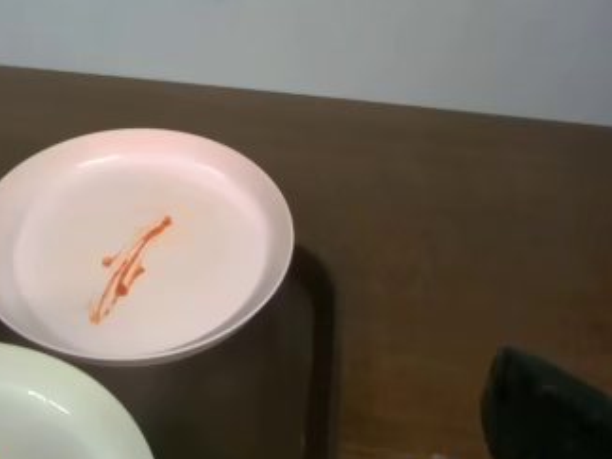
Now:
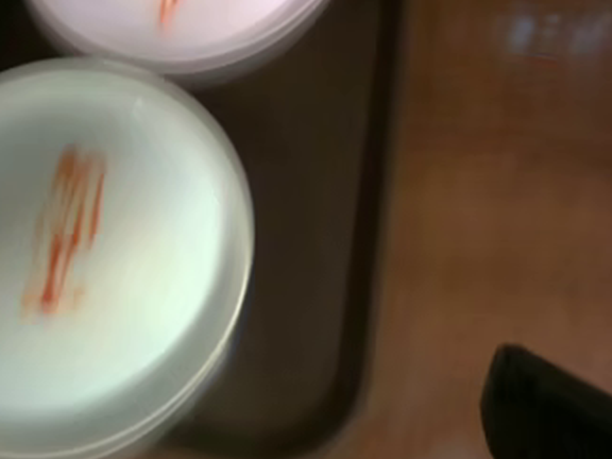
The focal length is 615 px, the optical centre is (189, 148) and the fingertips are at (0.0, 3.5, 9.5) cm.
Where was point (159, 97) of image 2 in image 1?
[76, 386]
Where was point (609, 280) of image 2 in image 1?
out of view
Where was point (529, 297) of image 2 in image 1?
out of view
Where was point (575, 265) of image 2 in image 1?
out of view
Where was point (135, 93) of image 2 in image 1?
[49, 381]
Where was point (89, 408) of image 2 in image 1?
out of view
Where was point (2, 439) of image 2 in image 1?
out of view
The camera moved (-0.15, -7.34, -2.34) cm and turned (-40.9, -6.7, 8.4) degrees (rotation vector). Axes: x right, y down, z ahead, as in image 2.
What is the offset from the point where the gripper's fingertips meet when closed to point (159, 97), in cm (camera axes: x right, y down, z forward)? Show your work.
Same point in image 1: (76, 386)
Lens distortion: small
With the camera's turn undone = (76, 386) rotated by (40.9, 6.7, -8.4) degrees = (155, -63)
Parallax in y = -63 - 97 = -160 px
Pixels from centre = -63 - 148 = -211 px
Depth = (focal length × move down - pixels from centre × move ahead) / parallax = (615 × (-7.34) - (-211) × (-2.34)) / (-160) = (-4514.1 - 493.74) / (-160) = -5007.84 / (-160) = 31.3 cm
Right of the camera = (x - centre x) × depth / focal length = (159 - 189) × 31.3 / 615 = -1.5 cm
Down from the camera = (y - centre y) × depth / focal length = (97 - 148) × 31.3 / 615 = -2.6 cm
From the fingertips = (right, down, depth) - fingertips = (-1.5, -2.6, 31.3) - (0.0, 3.5, 9.5) = (-1.5, -6.1, 21.8) cm
Would the fingertips close on that exact spot? no
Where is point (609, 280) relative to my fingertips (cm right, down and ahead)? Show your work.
Same point in image 1: out of view, so can't triangulate
Estimated depth ≈ 27.2 cm
Right of the camera ≈ 18.8 cm
Down from the camera ≈ 5.9 cm
From the fingertips = (right, down, depth) - fingertips = (18.8, 5.9, 27.2) - (0.0, 3.5, 9.5) = (18.8, 2.4, 17.7) cm
Would the fingertips close on that exact spot? no
